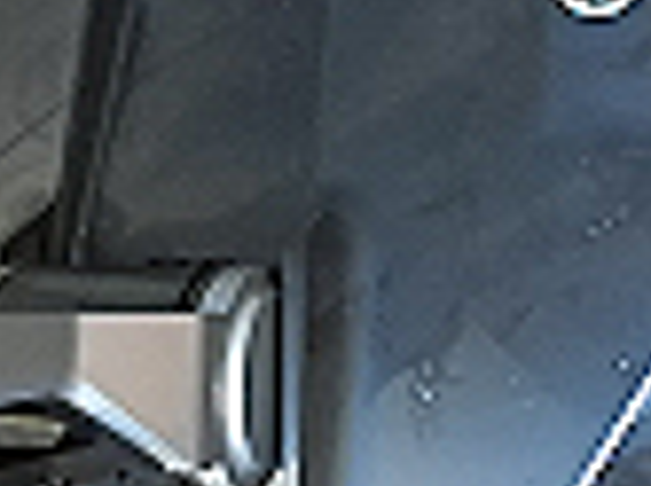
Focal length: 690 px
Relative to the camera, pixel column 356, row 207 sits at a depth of 41.8 cm.
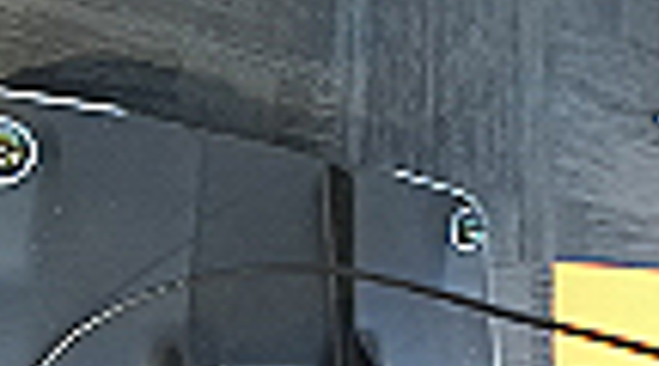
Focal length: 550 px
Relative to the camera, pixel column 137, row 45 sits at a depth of 76.2 cm.
